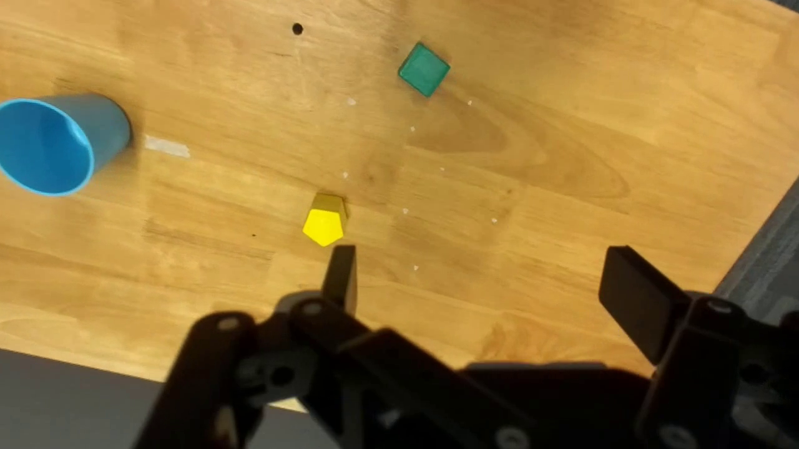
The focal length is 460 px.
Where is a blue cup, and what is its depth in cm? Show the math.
Location: (84, 136)
Edge pixels: (61, 96), (68, 194)
Size in pixels = sqrt((68 - 61)^2 + (194 - 96)^2) = 98 px
Real size ≈ 8.3 cm
Distance = focal length * real size / size in pixels = 460 * 8.3 / 98 = 39.0 cm
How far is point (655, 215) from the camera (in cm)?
52.0
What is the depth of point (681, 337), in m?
0.096
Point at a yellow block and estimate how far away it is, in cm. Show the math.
Location: (326, 222)
Edge pixels: (319, 244), (335, 196)
Size in pixels = sqrt((335 - 319)^2 + (244 - 196)^2) = 51 px
Real size ≈ 5.4 cm
Distance = focal length * real size / size in pixels = 460 * 5.4 / 51 = 48.7 cm
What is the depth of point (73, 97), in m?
0.415
